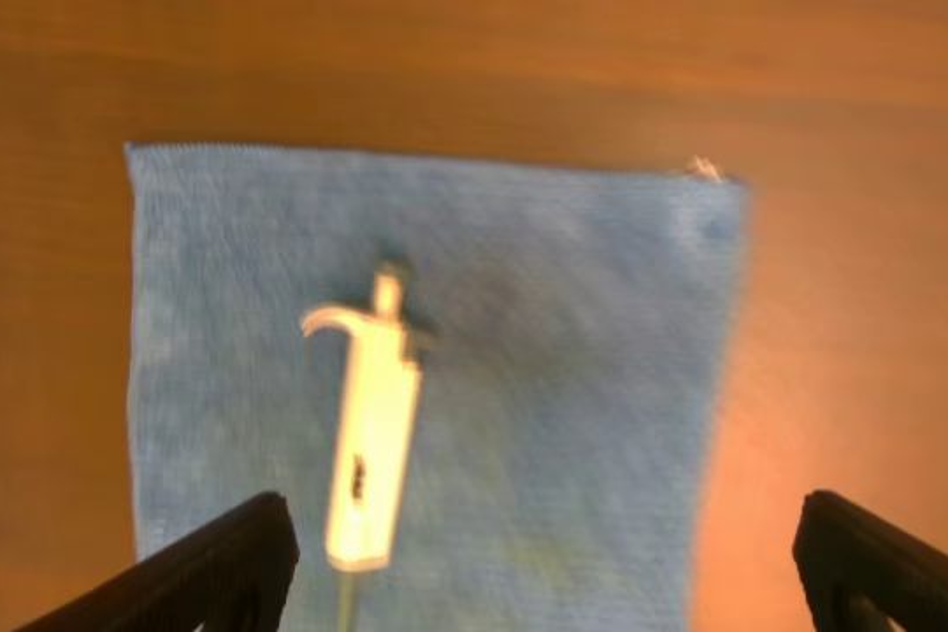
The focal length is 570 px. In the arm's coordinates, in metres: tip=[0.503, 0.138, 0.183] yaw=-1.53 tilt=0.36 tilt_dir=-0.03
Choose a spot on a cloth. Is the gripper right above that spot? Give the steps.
Cloth: at (560, 334)
Where the gripper would land: (544, 352)
Gap right in the image ~ 0.007 m
Gap up in the image ~ 0.010 m
Image right, in the arm's axes = (cos(yaw), sin(yaw)) = (cos(-1.53), sin(-1.53)) = (0.041, -0.999)
Image up, in the arm's axes = (-sin(yaw), cos(yaw)) = (0.999, 0.041)
Move = gap right * image right + gap up * image up = 0.007 * (0.041, -0.999) + 0.010 * (0.999, 0.041) = (0.010, -0.007) m
Target = tip + move = (0.503, 0.138) + (0.010, -0.007) = (0.513, 0.131) m
Length of the move = sqrt(0.010**2 + (-0.007)**2) = 0.012 m
Lined up (within 0.02 m)? 0.012 < 0.02, so yes
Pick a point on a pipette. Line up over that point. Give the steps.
Pipette: at (371, 446)
Where the gripper would land: (544, 352)
Gap right in the image ~ -0.080 m
Gap up in the image ~ -0.042 m
Image right, in the arm's axes = (cos(yaw), sin(yaw)) = (cos(-1.53), sin(-1.53)) = (0.041, -0.999)
Image up, in the arm's axes = (-sin(yaw), cos(yaw)) = (0.999, 0.041)
Move = gap right * image right + gap up * image up = -0.080 * (0.041, -0.999) + (-0.042) * (0.999, 0.041) = (-0.045, 0.078) m
Target = tip + move = (0.503, 0.138) + (-0.045, 0.078) = (0.458, 0.216) m
Length of the move = sqrt((-0.045)**2 + 0.078**2) = 0.090 m
Lined up to begin with (within 0.02 m)? 0.090 >= 0.02, so no
